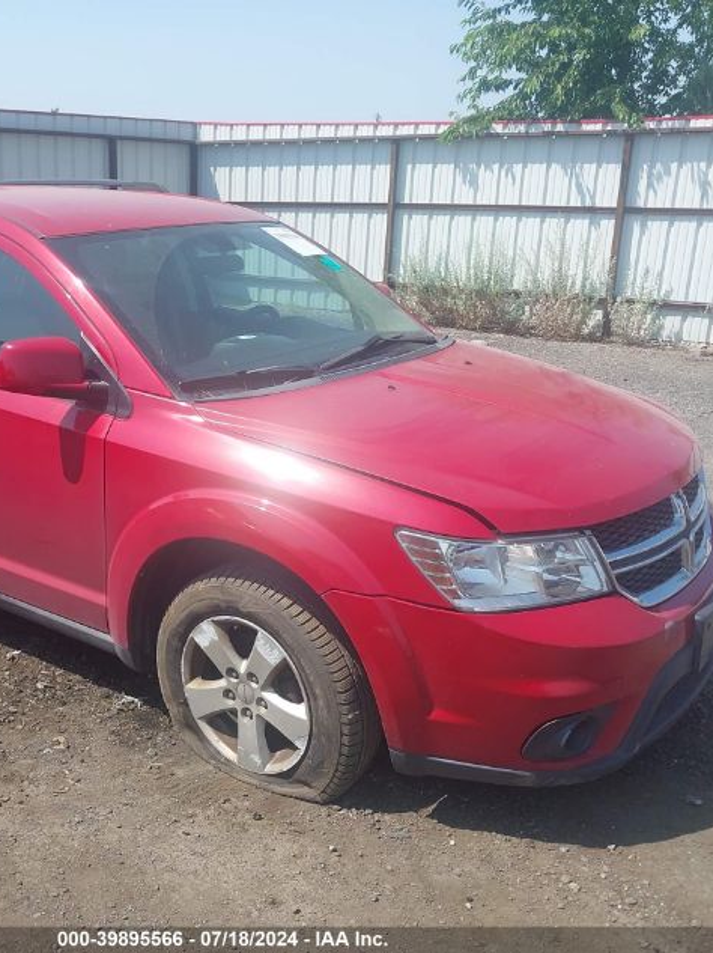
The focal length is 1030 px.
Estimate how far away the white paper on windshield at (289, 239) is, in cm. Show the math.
Endpoints: (260, 228), (326, 254)
True size ~ 31.4 cm
Apparent size = sqrt((326 - 260)**2 + (254 - 228)**2) = 71 px
Depth = focal length * true size / apparent size = 1030 * 31.4 / 71 = 455.5 cm
